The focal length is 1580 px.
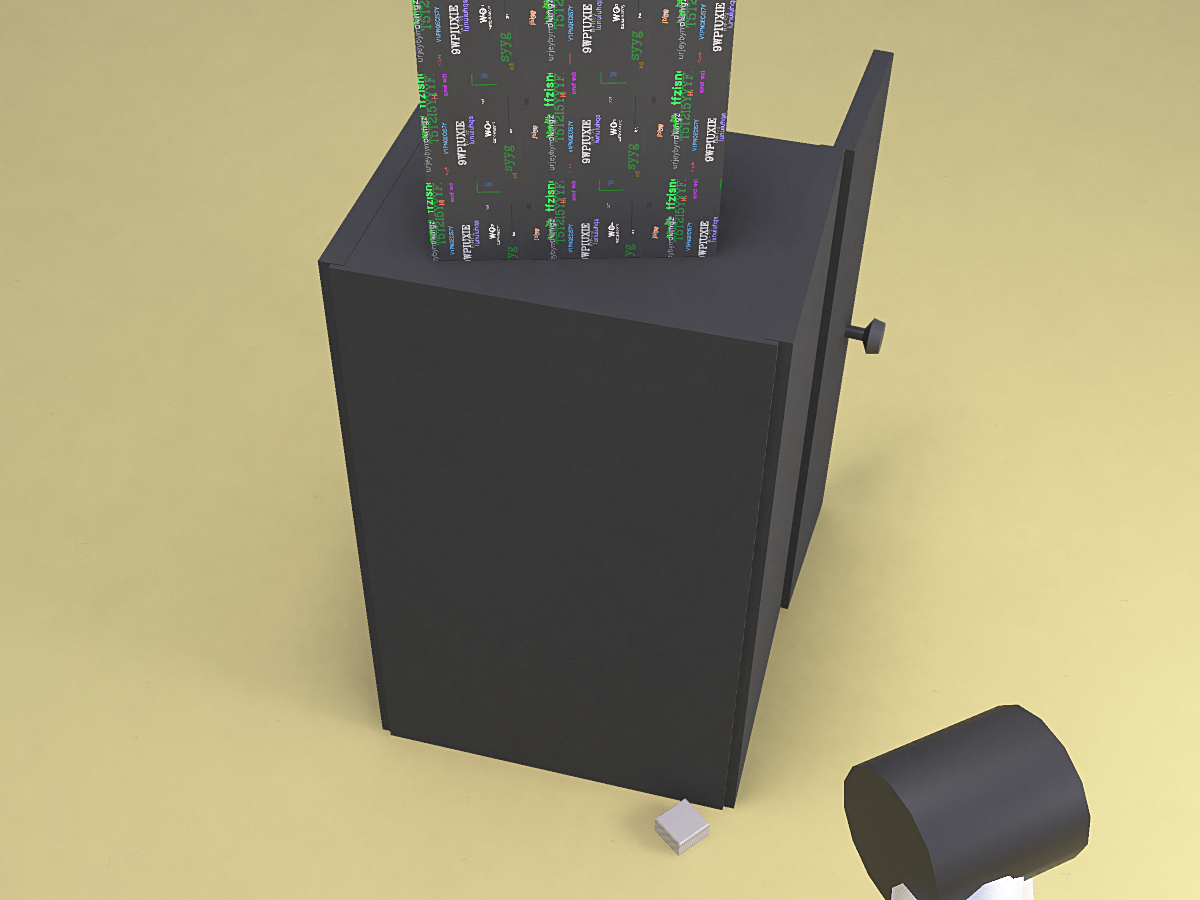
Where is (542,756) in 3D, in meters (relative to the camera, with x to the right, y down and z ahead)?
(-0.042, 0.225, 1.160)

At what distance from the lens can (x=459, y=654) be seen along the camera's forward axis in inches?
43.33

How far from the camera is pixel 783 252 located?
90.1 centimetres

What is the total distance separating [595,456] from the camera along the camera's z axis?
933 mm

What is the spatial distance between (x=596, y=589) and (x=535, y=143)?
1.017 ft

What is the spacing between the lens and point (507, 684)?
1110 millimetres

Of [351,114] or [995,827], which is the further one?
[351,114]

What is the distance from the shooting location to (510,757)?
1171mm

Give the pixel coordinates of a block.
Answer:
[681, 827]

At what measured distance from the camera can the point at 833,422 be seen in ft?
4.213

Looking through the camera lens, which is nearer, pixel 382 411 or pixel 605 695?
pixel 382 411

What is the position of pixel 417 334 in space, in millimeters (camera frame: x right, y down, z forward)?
(-104, -66, 903)

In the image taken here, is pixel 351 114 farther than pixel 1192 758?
Yes

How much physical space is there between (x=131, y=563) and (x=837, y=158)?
2.273ft

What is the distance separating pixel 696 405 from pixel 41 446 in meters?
0.765

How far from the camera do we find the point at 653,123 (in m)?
0.834

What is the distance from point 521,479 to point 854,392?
0.594 metres

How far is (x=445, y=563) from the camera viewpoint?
1037 millimetres
